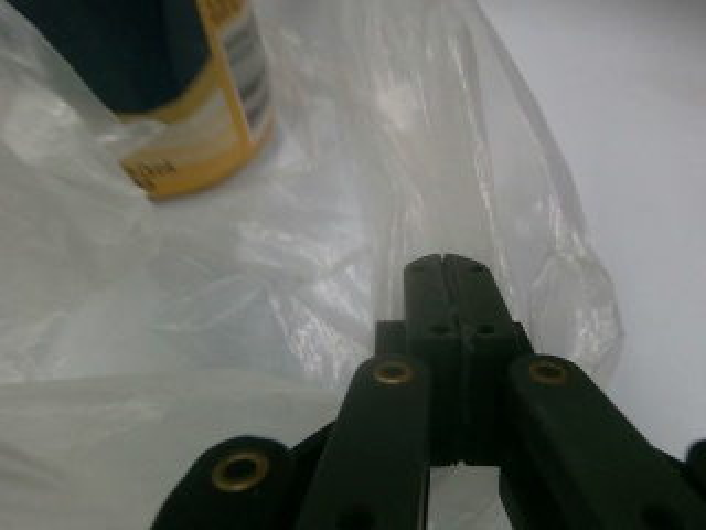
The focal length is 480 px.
how far the bag located at <151, 299> from point <523, 157>
Answer in a sentence.
=> It comes to 10.5 centimetres.
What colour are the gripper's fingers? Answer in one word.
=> Black
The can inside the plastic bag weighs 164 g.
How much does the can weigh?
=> 164 g
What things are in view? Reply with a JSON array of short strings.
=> ["clear plastic bag", "dark and yellow can", "black gripper", "white surface"]
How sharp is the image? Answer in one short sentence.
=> The image is somewhat soft and blurry.
